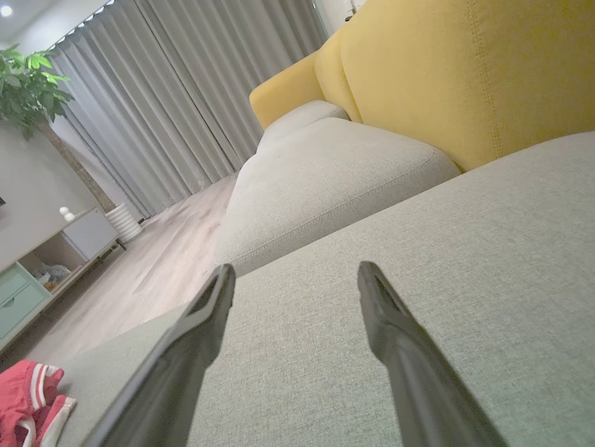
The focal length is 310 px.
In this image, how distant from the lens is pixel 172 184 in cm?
374.9

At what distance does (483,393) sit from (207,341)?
0.549 ft

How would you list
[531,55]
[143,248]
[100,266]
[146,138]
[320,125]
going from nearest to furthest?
[531,55]
[320,125]
[143,248]
[100,266]
[146,138]

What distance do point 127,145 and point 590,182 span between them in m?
4.063

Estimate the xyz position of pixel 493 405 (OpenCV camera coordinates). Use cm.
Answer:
(10.7, 9.9, 15.7)

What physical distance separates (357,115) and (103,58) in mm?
3091

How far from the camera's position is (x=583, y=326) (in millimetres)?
171

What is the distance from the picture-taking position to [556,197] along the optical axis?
0.915 feet

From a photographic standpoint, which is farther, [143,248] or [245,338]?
[143,248]

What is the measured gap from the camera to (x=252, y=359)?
0.869 feet

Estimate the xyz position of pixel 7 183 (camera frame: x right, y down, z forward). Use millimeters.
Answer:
(-2403, -337, 2449)

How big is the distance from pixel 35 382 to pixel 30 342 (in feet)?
7.291

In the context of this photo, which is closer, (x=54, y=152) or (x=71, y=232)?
(x=71, y=232)

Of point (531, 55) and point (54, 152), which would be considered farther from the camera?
point (54, 152)

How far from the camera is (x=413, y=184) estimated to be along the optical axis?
0.593 meters

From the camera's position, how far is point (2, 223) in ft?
7.461

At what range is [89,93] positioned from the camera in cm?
334.3

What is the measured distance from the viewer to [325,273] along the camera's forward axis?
0.335 meters

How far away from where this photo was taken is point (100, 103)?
338.3 cm

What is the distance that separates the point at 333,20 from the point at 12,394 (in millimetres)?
2988

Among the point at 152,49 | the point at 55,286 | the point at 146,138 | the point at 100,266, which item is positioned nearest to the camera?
the point at 55,286

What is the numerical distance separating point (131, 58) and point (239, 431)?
394.1 cm

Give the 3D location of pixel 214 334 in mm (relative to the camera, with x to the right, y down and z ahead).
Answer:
(-23, 31, 83)
